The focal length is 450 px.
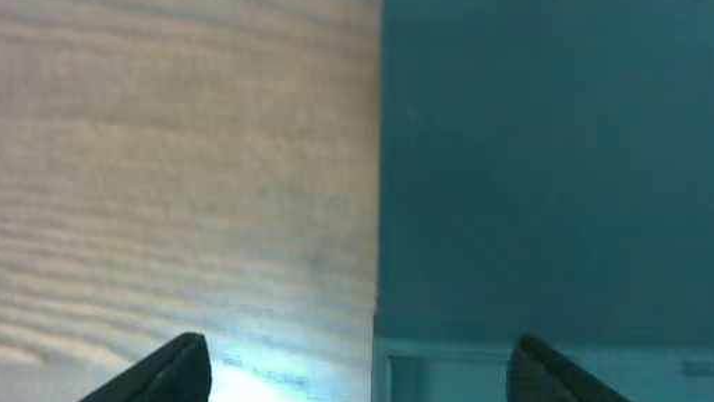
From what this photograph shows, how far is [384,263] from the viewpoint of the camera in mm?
256

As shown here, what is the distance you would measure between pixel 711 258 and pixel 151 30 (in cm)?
32.4

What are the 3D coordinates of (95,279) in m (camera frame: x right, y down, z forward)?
(-0.154, 0.046, 0.264)

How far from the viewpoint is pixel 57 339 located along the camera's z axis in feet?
0.858

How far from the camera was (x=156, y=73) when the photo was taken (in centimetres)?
27.3

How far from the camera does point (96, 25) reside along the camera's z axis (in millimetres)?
277

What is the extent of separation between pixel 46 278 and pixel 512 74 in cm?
29.8

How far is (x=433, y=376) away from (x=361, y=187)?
4.49 inches

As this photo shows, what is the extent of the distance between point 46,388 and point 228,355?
10.8 centimetres

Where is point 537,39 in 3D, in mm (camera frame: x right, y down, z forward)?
(107, -96, 268)

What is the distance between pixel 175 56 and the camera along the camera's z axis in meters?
0.274

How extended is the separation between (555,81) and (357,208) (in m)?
0.133

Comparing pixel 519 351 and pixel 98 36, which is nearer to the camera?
pixel 519 351

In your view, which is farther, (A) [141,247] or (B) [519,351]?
(A) [141,247]

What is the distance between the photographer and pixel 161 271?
264 mm

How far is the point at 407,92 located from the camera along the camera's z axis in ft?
0.869

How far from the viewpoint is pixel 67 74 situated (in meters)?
0.275

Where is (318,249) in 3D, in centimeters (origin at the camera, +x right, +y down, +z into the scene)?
(-2.2, 2.8, 26.3)

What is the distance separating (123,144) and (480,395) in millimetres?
254

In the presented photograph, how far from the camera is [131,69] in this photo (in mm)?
274
